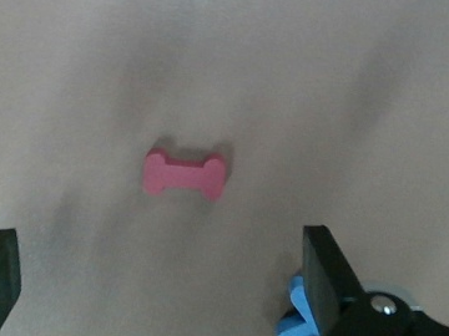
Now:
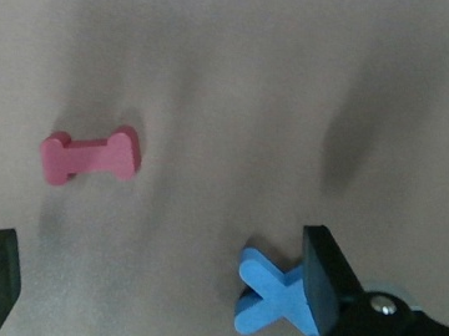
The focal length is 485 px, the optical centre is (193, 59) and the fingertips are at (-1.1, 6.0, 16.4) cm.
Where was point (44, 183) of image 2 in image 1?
[140, 191]
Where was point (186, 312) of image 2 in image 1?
[233, 324]
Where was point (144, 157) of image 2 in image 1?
[228, 181]
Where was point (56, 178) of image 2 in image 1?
[153, 188]
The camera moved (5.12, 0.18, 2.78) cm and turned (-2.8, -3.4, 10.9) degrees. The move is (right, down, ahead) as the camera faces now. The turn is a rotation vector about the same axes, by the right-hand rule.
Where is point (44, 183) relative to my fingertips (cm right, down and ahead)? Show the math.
Same point in image 1: (140, 191)
Lens distortion: small
Corrected for the turn = (140, 191) rotated by (2.8, 3.4, -10.9) degrees = (193, 170)
Disparity in x = 193 - 44 = 149 px
Pixels from centre = 193 - 193 = 0 px
Depth = (focal length * move right - pixels from centre * move ahead) / disparity = (485 * 5.12 - 0 * 2.78) / 149 = (2483.2 - 0) / 149 = 2483.2 / 149 = 16.7 cm
Right of the camera = (x - centre x) * depth / focal length = (44 - 193) * 16.7 / 485 = -5.1 cm
Down from the camera = (y - centre y) * depth / focal length = (183 - 59) * 16.7 / 485 = 4.3 cm
From the fingertips = (right, down, depth) - fingertips = (-5.1, 4.3, 16.7) - (-1.1, 6.0, 16.4) = (-4.0, -1.7, 0.3) cm
Between the fingers? maybe
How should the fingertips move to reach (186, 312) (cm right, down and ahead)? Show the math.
Same point in image 1: (233, 324)
Lens distortion: small
Corrected for the turn = (233, 324) rotated by (2.8, 3.4, -10.9) degrees = (307, 282)
Disparity in x = 307 - 186 = 121 px
Pixels from centre = 307 - 193 = 114 px
Depth = (focal length * move right - pixels from centre * move ahead) / disparity = (485 * 5.12 - 114 * 2.78) / 121 = (2483.2 - 316.92) / 121 = 2166.28 / 121 = 17.9 cm
Right of the camera: about -0.3 cm
Down from the camera: about 9.5 cm
From the fingertips = (right, down, depth) - fingertips = (-0.3, 9.5, 17.9) - (-1.1, 6.0, 16.4) = (0.8, 3.5, 1.5) cm
Between the fingers? no
